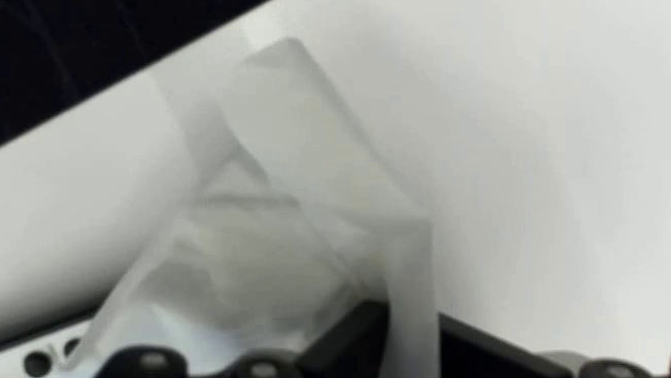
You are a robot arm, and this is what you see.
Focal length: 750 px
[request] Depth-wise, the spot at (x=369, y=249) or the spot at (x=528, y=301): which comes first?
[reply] The spot at (x=369, y=249)
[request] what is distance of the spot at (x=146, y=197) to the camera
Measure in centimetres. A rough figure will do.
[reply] 18 cm
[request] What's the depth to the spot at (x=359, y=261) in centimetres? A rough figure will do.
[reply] 16 cm
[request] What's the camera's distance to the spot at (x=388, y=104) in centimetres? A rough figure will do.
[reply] 18 cm
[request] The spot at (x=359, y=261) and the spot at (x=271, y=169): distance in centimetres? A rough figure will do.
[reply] 3 cm
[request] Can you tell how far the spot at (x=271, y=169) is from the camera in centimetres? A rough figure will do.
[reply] 17 cm
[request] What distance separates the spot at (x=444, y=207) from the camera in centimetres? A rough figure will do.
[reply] 19 cm
